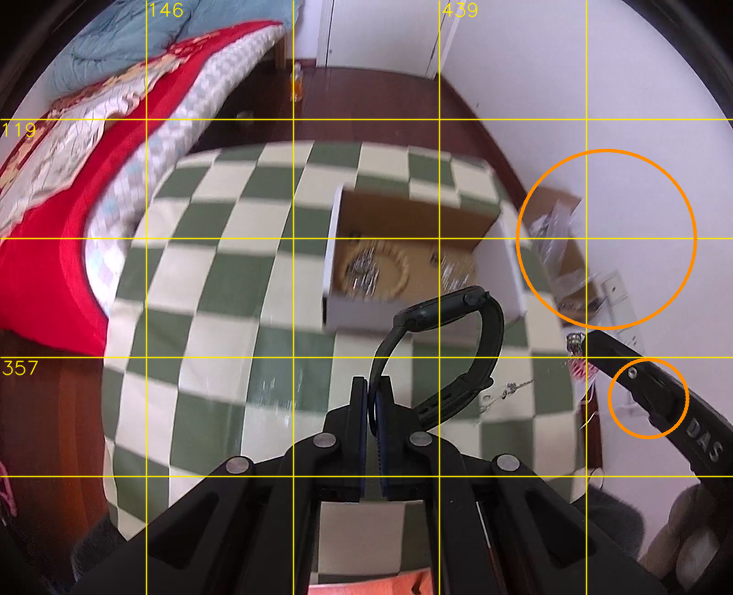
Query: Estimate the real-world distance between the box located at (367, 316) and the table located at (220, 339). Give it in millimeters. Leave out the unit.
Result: 147
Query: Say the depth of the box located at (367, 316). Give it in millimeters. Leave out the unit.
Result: 243
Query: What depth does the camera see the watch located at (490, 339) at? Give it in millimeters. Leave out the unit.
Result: 124
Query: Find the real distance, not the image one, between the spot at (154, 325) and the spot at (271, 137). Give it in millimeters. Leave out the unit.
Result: 1149
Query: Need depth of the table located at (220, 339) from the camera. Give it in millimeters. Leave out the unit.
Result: 250
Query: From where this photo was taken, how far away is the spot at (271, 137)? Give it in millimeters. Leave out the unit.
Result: 1043
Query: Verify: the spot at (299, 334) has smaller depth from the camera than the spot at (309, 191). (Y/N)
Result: Y
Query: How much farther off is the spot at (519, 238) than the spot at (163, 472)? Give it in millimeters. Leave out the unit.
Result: 187
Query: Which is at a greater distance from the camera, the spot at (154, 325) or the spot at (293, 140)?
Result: spot at (293, 140)
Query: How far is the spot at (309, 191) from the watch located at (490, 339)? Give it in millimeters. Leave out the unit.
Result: 309
